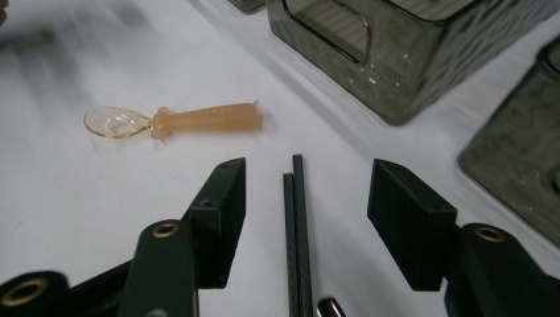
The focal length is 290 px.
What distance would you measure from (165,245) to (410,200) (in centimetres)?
6.2

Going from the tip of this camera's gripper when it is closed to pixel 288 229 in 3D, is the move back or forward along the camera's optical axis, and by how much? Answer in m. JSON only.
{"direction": "forward", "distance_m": 0.050}

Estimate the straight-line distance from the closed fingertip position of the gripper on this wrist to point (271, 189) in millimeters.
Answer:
69

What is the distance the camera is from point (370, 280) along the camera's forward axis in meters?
0.146

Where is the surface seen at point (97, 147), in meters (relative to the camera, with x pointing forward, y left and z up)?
(0.217, 0.139, 0.009)

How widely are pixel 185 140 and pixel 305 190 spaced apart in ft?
0.314

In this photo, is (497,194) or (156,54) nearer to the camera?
(497,194)

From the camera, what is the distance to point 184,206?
18.1cm

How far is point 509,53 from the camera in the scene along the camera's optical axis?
0.209 metres

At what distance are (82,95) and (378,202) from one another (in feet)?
0.876

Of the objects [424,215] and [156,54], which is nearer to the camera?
[424,215]

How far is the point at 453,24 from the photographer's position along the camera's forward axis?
0.127m

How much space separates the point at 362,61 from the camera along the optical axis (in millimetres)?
176

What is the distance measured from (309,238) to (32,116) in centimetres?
25.7

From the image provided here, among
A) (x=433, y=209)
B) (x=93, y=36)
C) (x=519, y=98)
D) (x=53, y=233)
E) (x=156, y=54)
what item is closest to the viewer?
(x=433, y=209)

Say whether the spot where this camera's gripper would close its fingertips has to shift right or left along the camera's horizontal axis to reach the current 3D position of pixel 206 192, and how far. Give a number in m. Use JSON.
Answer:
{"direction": "left", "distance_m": 0.029}

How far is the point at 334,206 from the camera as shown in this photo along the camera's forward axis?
168 mm

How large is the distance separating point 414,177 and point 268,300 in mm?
102

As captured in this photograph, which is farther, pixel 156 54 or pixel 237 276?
pixel 156 54

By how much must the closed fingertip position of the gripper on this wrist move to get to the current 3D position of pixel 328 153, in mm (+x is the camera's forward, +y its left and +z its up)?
(74, -22, 10)

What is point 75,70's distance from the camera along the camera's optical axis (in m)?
0.270

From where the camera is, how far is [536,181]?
0.129m

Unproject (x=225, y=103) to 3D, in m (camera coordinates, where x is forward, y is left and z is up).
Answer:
(0.221, 0.042, 0.042)

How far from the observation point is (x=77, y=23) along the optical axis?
31.2 centimetres

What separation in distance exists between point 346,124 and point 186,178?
113 millimetres

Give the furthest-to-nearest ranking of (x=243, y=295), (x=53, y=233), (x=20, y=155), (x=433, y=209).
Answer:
(x=20, y=155) > (x=53, y=233) > (x=243, y=295) > (x=433, y=209)

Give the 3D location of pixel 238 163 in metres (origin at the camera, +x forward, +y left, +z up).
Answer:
(0.098, 0.014, -0.002)
